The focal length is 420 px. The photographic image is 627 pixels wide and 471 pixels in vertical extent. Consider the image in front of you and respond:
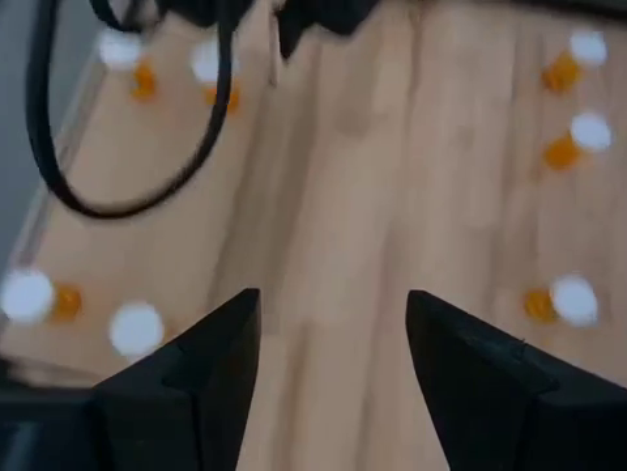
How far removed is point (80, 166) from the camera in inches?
18.57

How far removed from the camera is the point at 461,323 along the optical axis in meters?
0.085

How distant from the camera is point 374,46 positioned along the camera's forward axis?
0.594m

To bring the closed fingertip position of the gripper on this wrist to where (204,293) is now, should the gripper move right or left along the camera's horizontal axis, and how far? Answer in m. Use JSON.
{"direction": "left", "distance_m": 0.122}

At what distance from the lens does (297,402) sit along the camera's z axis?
1.509 ft

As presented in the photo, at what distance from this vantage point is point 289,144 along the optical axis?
0.544 meters

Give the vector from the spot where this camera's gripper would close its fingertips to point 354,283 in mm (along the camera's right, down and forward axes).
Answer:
(41, 36, 391)

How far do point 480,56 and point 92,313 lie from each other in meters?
0.595

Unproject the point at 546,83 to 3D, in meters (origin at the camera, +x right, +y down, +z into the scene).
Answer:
(0.324, -0.212, 0.595)

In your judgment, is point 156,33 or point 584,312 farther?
point 156,33

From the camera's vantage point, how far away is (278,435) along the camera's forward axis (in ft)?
1.475

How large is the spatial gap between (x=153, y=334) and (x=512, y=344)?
344 millimetres

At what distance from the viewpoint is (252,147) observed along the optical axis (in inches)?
21.25

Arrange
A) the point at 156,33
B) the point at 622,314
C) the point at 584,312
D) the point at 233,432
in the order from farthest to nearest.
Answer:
the point at 156,33
the point at 622,314
the point at 584,312
the point at 233,432

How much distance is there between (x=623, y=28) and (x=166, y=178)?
68.5 centimetres

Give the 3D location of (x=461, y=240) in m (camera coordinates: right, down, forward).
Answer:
(0.182, 0.006, 0.524)

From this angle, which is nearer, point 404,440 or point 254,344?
point 254,344

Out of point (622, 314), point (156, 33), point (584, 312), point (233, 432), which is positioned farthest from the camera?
point (156, 33)

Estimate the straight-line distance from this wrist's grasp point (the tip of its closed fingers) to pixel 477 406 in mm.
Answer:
42

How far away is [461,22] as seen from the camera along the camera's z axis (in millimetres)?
615

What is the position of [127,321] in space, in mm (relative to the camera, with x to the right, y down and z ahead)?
(-164, 75, 366)

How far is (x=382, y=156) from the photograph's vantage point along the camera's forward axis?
0.548 metres

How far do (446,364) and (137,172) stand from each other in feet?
1.513

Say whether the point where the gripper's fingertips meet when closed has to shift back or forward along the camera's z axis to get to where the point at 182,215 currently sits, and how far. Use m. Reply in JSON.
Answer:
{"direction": "forward", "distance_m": 0.354}

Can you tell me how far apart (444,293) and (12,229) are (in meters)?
1.403

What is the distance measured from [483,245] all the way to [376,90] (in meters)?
0.247
